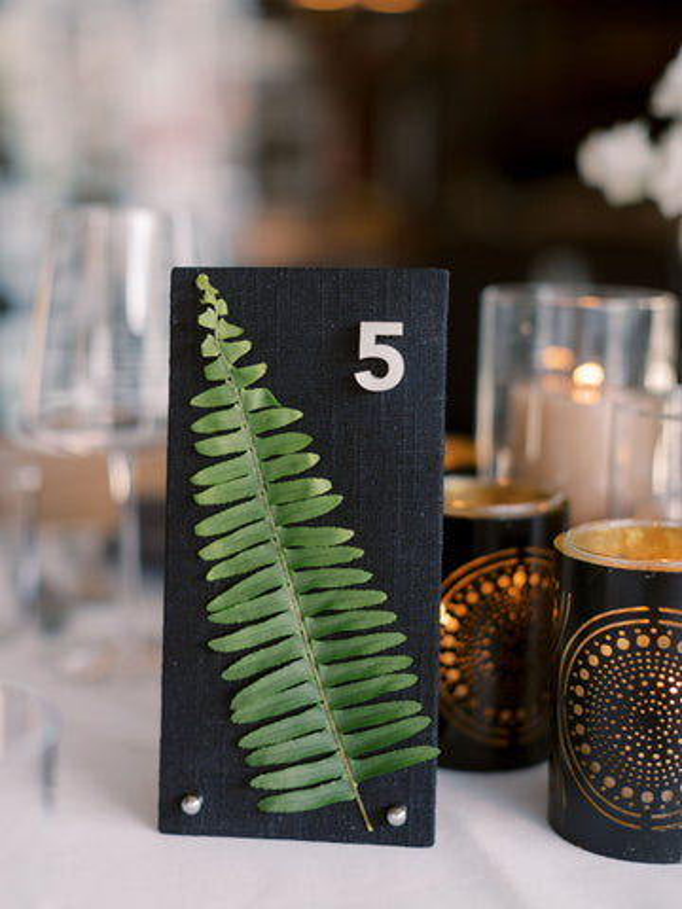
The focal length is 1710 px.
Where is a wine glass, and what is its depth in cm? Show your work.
Pixel: (103, 379)
Edge pixels: (95, 205), (114, 671)
Span in pixels = √((114 − 95)² + (671 − 205)²) = 466 px
True span ≈ 21.7 cm
Distance from the camera = focal length × true span ÷ span in pixels = 1710 × 21.7 ÷ 466 = 79.6 cm
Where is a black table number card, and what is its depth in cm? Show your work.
Pixel: (302, 552)
Edge pixels: (296, 836), (307, 273)
Span in pixels = √((307 − 296)² + (836 − 273)²) = 563 px
True span ≈ 20.0 cm
Distance from the camera = focal length × true span ÷ span in pixels = 1710 × 20.0 ÷ 563 = 60.7 cm
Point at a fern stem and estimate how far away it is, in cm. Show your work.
Pixel: (288, 572)
Edge pixels: (209, 303), (368, 830)
Span in pixels = √((368 − 209)² + (830 − 303)²) = 550 px
True span ≈ 19.5 cm
Distance from the camera = focal length × true span ÷ span in pixels = 1710 × 19.5 ÷ 550 = 60.6 cm
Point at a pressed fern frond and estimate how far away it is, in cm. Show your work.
Pixel: (290, 597)
Edge pixels: (199, 275), (370, 828)
Span in pixels = √((370 − 199)² + (828 − 275)²) = 579 px
True span ≈ 20.5 cm
Distance from the camera = focal length × true span ÷ span in pixels = 1710 × 20.5 ÷ 579 = 60.5 cm
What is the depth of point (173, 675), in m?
0.614
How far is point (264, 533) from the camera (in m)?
0.606
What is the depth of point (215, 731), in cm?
61.3
